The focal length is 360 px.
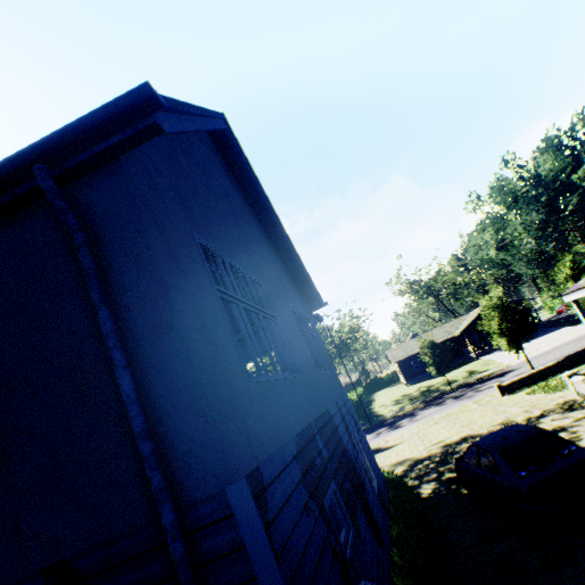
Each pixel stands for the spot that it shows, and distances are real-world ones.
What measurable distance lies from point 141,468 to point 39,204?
2798 mm

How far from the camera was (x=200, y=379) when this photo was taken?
124 inches

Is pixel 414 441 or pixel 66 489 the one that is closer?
pixel 66 489

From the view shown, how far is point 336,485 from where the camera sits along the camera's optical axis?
5.66 m

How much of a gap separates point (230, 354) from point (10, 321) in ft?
6.84

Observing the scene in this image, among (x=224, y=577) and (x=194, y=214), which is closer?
(x=224, y=577)

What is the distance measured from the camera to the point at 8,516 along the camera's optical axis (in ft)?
10.9

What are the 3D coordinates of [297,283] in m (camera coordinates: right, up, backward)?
(0.23, 0.28, -13.01)

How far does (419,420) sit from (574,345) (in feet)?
52.1

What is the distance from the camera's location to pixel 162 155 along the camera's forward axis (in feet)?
17.0

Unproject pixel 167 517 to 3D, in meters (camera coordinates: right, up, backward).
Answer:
(-0.97, -1.77, -2.86)

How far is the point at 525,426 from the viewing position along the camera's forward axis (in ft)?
27.4

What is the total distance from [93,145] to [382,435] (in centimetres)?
3112

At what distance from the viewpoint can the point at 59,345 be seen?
140 inches

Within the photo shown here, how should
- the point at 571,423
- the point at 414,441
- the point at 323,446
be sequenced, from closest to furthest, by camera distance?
the point at 323,446
the point at 571,423
the point at 414,441

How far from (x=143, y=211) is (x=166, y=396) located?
181 cm

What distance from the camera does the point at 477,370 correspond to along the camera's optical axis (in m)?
41.3

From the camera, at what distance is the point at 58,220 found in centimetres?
383

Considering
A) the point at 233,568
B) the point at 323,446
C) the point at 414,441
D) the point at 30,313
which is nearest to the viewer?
the point at 233,568

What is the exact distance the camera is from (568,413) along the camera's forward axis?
12.4 metres

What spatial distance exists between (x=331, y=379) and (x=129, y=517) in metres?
8.13

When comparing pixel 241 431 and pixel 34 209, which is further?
pixel 34 209

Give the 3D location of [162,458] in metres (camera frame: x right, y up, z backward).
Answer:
(-1.09, -1.40, -3.10)
